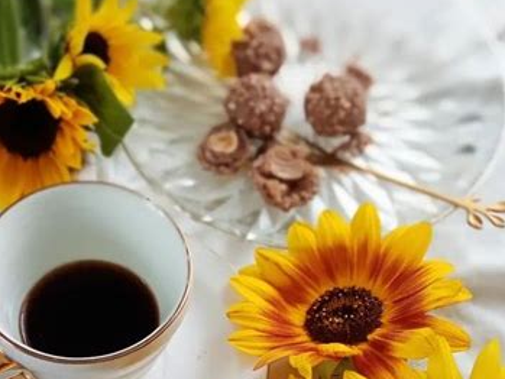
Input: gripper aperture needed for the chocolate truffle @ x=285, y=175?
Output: 1.2 in
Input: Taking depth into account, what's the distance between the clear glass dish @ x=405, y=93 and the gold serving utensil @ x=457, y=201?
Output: 3.6 in
